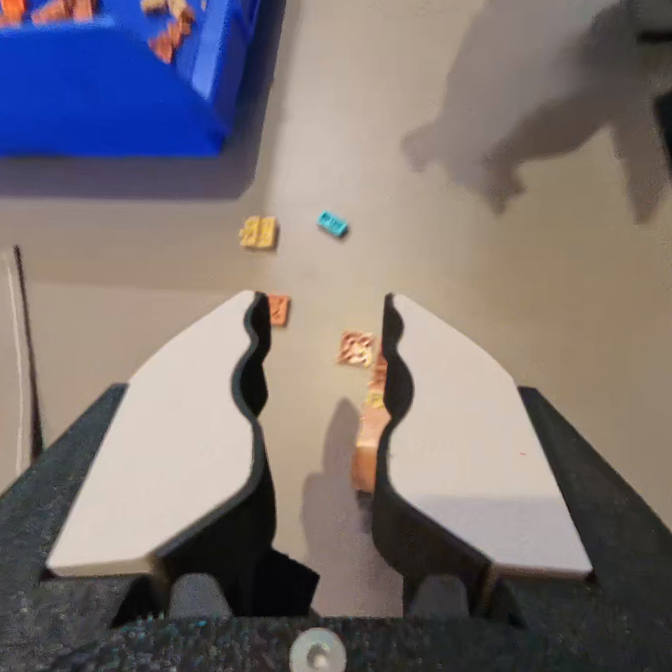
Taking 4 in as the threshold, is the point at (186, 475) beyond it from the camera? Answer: No
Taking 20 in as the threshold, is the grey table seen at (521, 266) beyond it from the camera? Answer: No
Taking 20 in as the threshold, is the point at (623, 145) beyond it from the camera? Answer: No
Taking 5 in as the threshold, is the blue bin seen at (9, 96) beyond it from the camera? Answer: Yes
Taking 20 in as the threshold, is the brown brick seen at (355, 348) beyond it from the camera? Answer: No
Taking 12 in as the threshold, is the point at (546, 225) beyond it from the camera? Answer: No
